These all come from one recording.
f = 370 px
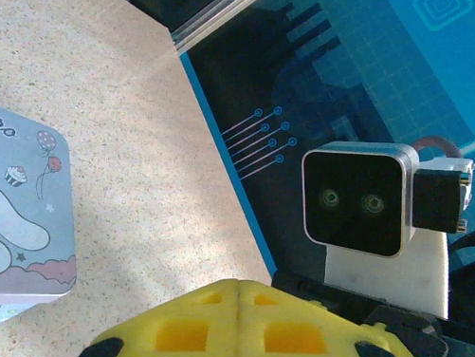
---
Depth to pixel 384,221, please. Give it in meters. Roughly 0.146 m.
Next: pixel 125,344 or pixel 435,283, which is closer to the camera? That's pixel 125,344.
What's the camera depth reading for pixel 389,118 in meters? About 0.663 m.
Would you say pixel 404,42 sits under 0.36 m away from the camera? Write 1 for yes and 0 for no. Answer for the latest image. 0
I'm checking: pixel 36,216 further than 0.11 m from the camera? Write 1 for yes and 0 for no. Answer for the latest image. 1
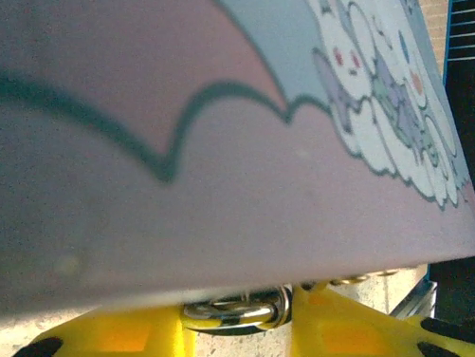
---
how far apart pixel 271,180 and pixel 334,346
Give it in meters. 0.042 m
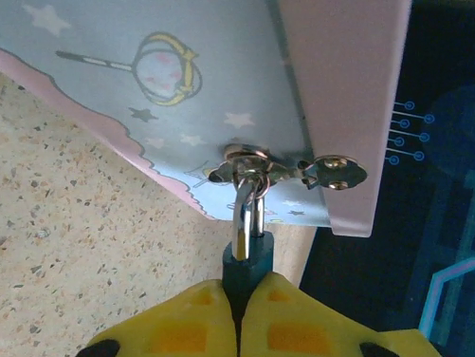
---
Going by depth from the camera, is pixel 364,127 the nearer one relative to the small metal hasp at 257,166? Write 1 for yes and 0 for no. 1
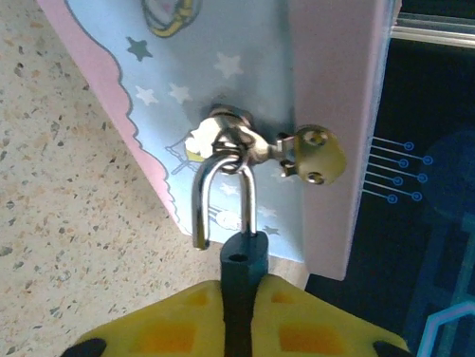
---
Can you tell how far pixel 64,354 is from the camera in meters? Looks like 0.059 m.
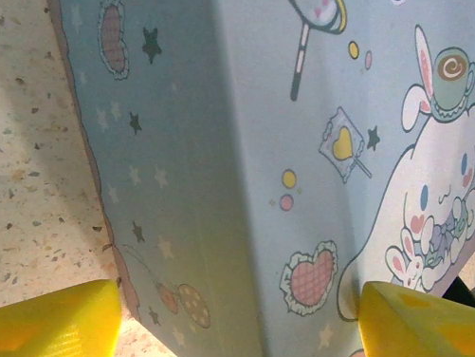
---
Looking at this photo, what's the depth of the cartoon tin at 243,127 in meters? 0.058 m from the camera.
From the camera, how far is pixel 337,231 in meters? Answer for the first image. That's 0.158 m.
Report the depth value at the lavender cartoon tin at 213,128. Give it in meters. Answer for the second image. The lavender cartoon tin at 213,128 sits about 0.037 m away.
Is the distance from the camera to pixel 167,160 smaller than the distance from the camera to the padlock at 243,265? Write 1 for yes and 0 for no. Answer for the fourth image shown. 0
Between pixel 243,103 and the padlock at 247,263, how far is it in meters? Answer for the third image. Just about 0.037 m.
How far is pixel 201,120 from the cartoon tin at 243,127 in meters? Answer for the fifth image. Best guess: 0.008 m.
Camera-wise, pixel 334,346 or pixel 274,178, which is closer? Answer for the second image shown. That would be pixel 274,178.
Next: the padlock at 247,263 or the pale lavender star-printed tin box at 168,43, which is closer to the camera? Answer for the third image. Looks like the pale lavender star-printed tin box.
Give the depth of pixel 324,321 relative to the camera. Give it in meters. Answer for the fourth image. Roughly 0.071 m.
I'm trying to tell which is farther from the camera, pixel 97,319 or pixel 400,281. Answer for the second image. Pixel 400,281 is the more distant one.
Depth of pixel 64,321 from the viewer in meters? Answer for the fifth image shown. I'd estimate 0.069 m.
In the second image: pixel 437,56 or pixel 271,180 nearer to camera The nearer one is pixel 271,180.
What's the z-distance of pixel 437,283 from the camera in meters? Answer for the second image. About 0.622 m.
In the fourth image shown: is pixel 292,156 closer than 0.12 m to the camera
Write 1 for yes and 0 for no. 1
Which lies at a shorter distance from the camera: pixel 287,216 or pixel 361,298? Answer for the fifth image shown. pixel 287,216
